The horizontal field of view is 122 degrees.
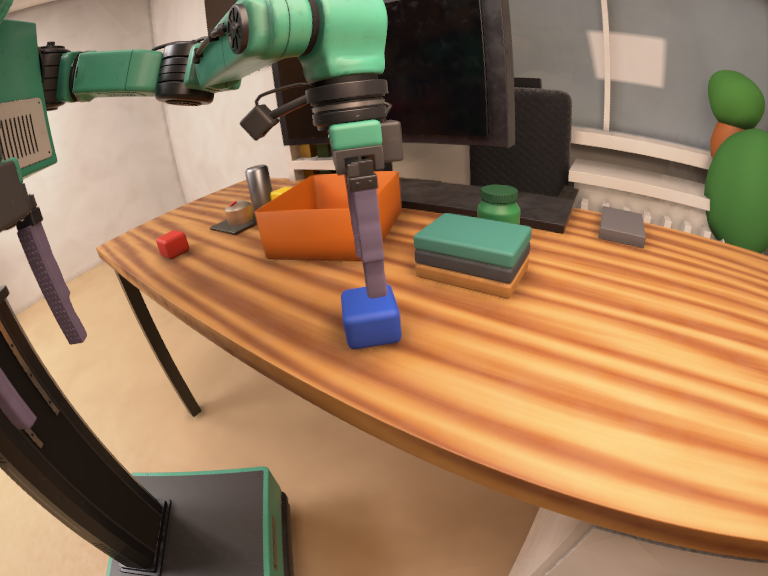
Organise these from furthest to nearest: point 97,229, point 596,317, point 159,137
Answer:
point 159,137 → point 97,229 → point 596,317

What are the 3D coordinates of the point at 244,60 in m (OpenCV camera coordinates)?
(-0.107, -0.175, 0.225)

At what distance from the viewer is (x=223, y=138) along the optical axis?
8.771 ft

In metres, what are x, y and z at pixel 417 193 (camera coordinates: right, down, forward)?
(0.076, -0.215, 0.803)

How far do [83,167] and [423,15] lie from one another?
140.54 inches

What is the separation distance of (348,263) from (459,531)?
30.70 inches

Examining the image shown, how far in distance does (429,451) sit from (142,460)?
1.30 m

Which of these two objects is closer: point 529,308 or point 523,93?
point 529,308

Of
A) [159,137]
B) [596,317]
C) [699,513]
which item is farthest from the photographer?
[159,137]

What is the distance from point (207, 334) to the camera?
1.552ft

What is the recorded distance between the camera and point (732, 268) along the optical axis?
0.44m

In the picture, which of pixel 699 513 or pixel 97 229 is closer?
pixel 699 513

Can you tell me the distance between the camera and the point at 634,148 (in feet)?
3.33

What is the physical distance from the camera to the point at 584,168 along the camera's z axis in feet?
3.69

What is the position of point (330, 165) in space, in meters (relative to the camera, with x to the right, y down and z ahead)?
(-0.159, -0.363, 1.023)

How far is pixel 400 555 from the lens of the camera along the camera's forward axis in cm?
76.6

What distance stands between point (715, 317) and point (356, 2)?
555 millimetres

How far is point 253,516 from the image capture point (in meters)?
0.66

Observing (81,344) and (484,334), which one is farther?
(81,344)

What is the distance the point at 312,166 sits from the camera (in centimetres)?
106.5

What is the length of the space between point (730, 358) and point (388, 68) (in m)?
0.82

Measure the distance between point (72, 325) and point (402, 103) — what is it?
747 mm

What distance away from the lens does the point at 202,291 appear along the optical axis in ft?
1.77
